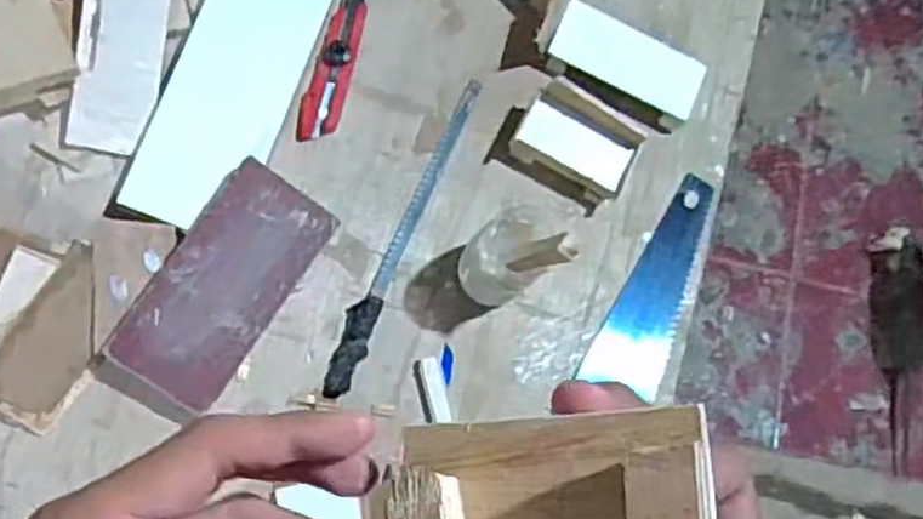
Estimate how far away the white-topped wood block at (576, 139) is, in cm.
79.2
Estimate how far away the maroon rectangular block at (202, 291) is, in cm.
70.6
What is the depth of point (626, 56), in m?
0.816
